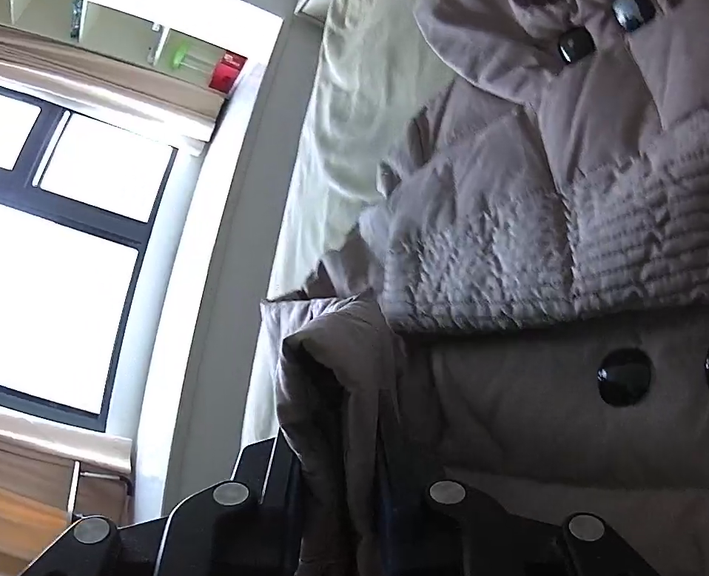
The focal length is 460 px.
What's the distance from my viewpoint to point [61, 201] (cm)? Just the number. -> 193
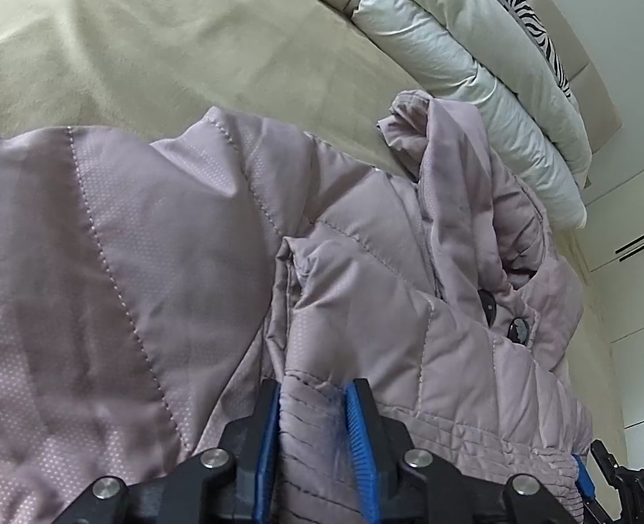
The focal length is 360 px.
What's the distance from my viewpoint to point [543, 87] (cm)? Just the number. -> 58
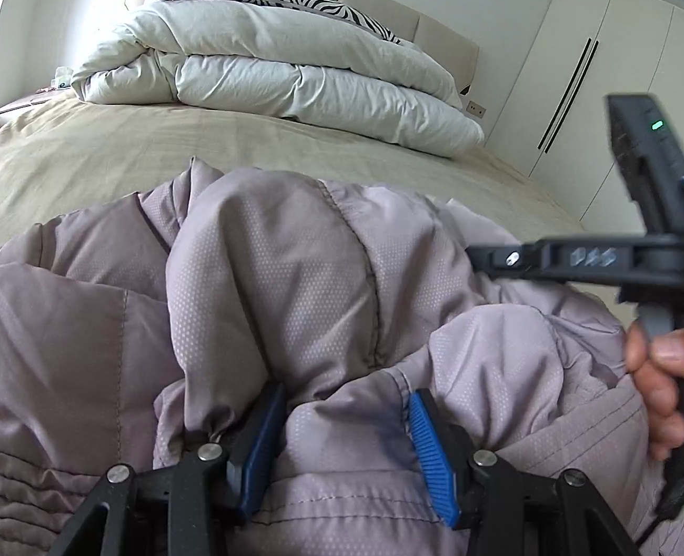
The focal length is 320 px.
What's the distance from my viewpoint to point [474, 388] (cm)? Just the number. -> 11
